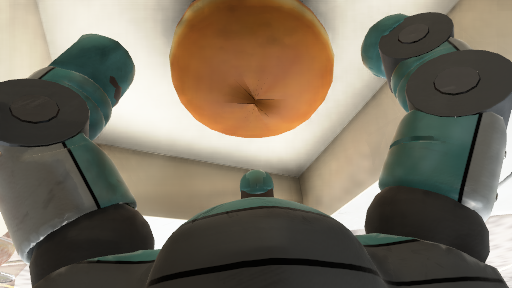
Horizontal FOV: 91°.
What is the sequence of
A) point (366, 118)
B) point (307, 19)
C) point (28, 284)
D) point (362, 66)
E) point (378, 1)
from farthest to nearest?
1. point (28, 284)
2. point (366, 118)
3. point (362, 66)
4. point (378, 1)
5. point (307, 19)

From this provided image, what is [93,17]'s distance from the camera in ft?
0.43

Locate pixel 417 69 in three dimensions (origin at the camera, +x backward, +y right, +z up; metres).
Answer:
(-0.073, 0.047, 0.022)

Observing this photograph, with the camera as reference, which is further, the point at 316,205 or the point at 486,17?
the point at 316,205

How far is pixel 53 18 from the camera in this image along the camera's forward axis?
132 millimetres

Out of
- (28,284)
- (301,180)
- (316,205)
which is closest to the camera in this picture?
(316,205)

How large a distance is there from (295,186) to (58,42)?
21.4cm

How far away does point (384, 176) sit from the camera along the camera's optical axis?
6.6cm

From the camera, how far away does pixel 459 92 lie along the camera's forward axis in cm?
6.3

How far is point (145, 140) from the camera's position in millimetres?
208

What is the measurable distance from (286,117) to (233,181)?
115 mm

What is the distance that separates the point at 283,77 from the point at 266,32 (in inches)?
0.86

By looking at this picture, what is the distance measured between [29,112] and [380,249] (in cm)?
8.6

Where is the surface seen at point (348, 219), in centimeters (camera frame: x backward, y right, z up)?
(-36.3, 13.4, -10.9)

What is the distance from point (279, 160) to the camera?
0.24m

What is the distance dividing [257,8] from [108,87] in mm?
66

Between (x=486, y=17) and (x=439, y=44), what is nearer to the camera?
(x=439, y=44)

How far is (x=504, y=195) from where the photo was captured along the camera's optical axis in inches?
12.95

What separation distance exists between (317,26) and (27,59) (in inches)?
5.70

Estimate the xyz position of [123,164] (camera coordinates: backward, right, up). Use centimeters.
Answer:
(-20.4, -10.8, -1.7)

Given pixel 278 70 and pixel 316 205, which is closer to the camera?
pixel 278 70

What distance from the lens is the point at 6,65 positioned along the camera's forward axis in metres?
0.11

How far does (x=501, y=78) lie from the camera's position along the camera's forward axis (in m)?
0.06
